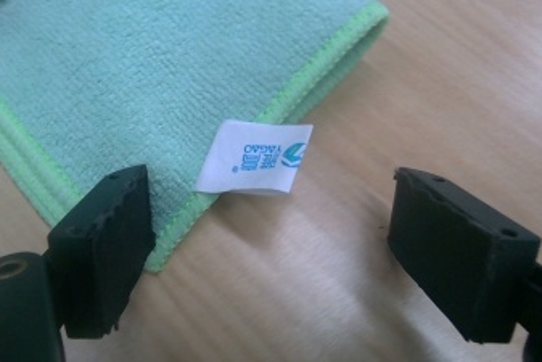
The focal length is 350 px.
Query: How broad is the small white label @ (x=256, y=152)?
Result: about 2.3 centimetres
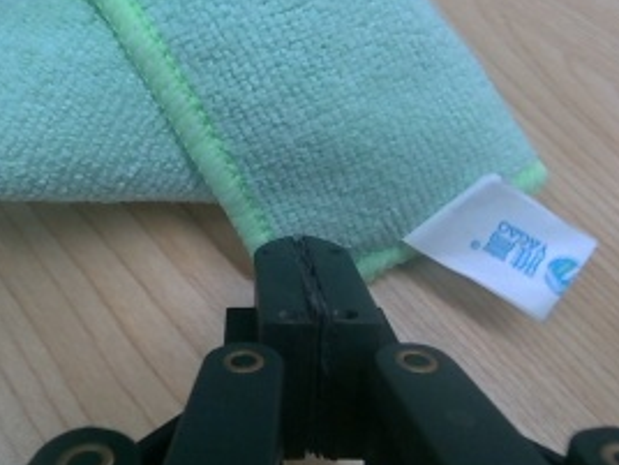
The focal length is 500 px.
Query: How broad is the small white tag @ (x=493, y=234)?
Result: about 2.0 centimetres
